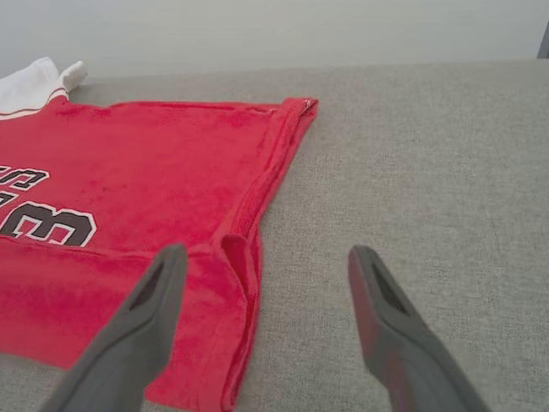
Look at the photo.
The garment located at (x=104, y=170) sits 333 millimeters from the camera.
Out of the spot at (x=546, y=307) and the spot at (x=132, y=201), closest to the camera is the spot at (x=546, y=307).
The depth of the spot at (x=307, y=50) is 607 millimeters.
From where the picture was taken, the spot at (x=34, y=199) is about 322 millimeters away.
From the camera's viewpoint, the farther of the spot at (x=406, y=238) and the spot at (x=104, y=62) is the spot at (x=104, y=62).
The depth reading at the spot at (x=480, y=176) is 282 millimeters.
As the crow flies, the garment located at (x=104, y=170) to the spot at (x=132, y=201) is 52 millimeters.
